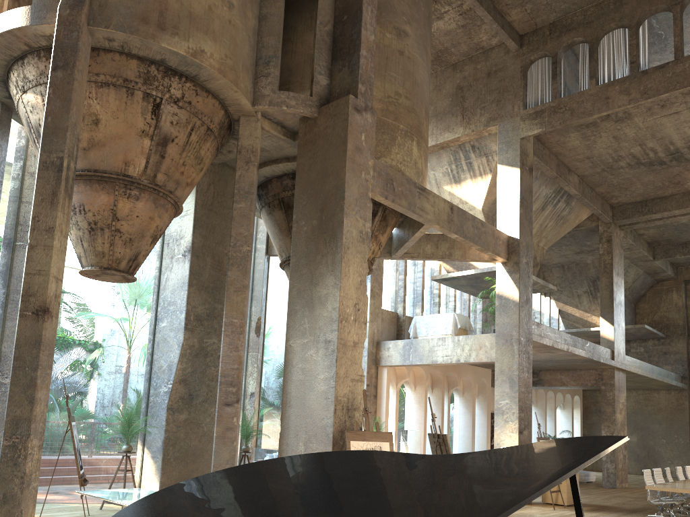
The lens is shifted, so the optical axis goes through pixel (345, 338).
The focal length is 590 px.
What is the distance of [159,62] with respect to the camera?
8.01 meters

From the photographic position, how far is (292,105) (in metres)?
9.06

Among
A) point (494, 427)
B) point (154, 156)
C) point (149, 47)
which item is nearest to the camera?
point (149, 47)

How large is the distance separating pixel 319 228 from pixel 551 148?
33.4 ft

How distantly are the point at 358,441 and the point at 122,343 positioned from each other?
135 feet

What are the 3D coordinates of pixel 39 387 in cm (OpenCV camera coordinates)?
(-341, 55, 661)

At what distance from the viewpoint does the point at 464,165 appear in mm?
16448

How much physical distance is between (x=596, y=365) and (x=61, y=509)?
615 inches

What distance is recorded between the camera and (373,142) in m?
9.16

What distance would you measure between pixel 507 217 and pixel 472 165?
2.58 metres

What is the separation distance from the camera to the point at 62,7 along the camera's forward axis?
23.7 ft

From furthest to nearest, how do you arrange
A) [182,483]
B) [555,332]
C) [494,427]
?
1. [555,332]
2. [494,427]
3. [182,483]

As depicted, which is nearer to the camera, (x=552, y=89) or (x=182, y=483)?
(x=182, y=483)

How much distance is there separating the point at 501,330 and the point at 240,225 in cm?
756

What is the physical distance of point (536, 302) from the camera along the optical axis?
2574cm

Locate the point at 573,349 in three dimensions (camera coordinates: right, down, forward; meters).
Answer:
(6.28, 0.31, 16.31)

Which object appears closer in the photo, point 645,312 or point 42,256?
point 42,256

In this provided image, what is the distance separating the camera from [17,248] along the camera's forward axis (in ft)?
34.6

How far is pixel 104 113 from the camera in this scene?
802cm

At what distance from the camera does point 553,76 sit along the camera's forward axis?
46.6ft

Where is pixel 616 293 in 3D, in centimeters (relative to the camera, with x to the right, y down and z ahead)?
(910, -150, 1987)

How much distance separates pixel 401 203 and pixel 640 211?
39.8ft

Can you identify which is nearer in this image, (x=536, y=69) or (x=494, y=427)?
(x=494, y=427)
